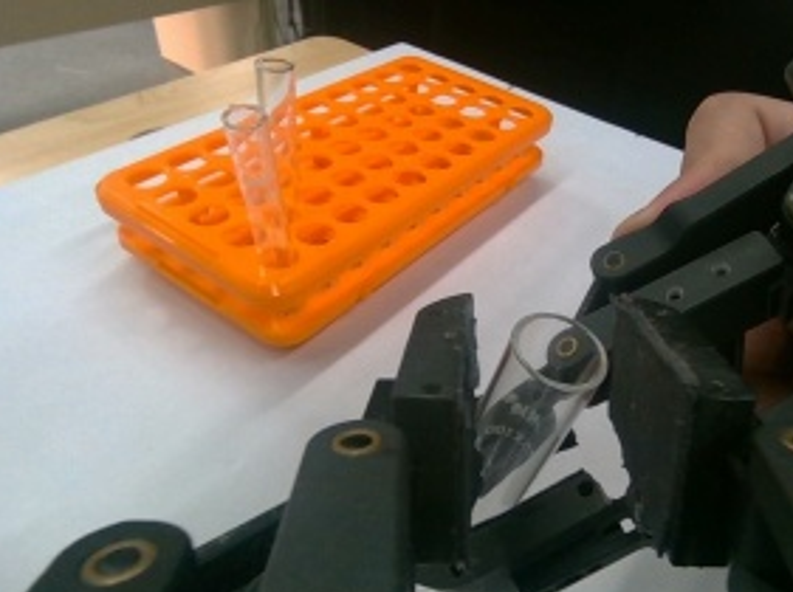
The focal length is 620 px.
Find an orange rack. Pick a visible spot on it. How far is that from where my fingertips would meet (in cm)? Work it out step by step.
Where the fingertips would meet: pixel (536, 349), depth ≈ 11.2 cm
Orange rack: pixel (419, 136), depth ≈ 35.8 cm
Ahead = object depth - fingertip depth = 35.8 - 11.2 = 24.6 cm
Right of the fingertips ≈ -4.7 cm
Down from the fingertips ≈ -12.0 cm
Distance = √(ahead² + right² + down²) = √(24.6² + (-4.7)² + (-12.0)²) = 27.8 cm
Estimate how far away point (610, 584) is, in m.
0.225
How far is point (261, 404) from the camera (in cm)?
26.6
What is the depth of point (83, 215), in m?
0.342
